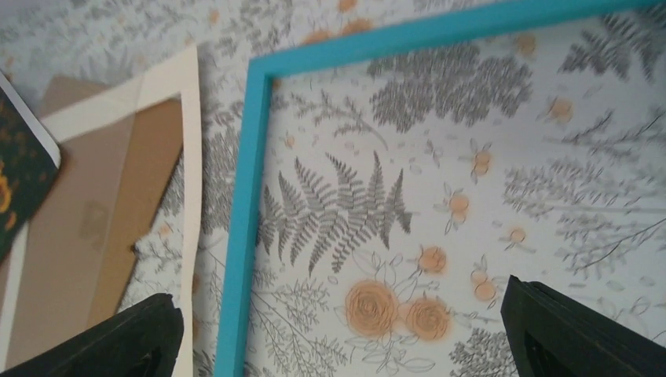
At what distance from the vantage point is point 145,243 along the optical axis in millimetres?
346

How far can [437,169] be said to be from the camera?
25.2cm

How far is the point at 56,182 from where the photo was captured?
1.381ft

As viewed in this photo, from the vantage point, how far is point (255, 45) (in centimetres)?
35.4

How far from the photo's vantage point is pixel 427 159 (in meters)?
0.257

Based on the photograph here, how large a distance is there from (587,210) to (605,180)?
0.072ft

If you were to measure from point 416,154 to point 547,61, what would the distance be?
11.2 cm

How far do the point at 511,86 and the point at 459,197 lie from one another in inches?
3.60

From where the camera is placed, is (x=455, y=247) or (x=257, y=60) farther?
(x=257, y=60)

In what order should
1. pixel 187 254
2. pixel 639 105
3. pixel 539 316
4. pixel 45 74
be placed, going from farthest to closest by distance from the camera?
pixel 45 74 > pixel 187 254 > pixel 639 105 > pixel 539 316

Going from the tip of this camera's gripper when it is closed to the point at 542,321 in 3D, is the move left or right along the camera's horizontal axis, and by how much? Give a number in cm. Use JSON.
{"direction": "right", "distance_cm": 4.7}

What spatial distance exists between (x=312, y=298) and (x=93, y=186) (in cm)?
30.6

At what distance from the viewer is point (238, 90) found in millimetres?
348

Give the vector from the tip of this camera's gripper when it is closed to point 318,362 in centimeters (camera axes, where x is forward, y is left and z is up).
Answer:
(15.6, 1.4, -9.4)

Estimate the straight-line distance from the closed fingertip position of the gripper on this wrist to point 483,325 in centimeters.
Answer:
16.3

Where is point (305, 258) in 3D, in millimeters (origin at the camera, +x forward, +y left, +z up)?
(276, 24, -54)

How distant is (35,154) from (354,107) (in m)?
0.446

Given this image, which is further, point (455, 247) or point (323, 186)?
point (323, 186)

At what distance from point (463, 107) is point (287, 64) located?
0.163m

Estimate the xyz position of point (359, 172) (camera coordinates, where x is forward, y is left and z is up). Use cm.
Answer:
(27.6, -2.0, 1.6)

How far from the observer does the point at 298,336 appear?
0.860 feet

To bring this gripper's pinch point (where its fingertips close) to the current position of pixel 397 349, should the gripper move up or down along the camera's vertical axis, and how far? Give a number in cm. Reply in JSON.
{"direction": "down", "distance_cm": 7.6}

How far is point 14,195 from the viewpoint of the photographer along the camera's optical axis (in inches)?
17.43

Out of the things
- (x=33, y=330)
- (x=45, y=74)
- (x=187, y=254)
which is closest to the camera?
(x=187, y=254)

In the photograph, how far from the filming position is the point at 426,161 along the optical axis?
0.257 metres

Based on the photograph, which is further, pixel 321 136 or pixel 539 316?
pixel 321 136

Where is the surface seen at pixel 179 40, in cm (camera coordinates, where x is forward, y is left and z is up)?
(40.5, 18.8, 18.3)
